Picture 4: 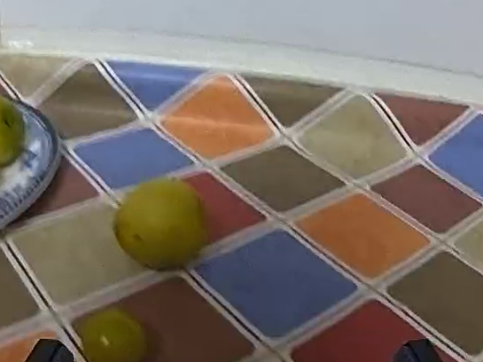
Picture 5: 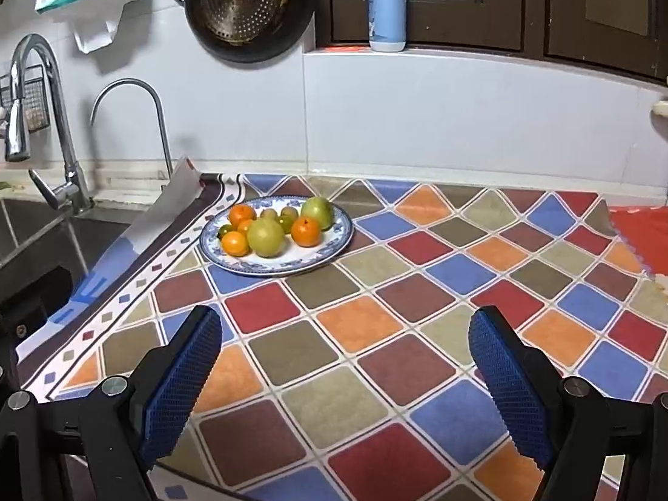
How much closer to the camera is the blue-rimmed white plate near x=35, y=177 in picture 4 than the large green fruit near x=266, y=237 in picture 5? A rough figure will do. 0.13 meters.
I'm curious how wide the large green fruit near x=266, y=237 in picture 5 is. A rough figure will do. 0.05 meters.
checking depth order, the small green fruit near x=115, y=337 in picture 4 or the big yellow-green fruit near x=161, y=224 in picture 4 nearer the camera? The small green fruit.
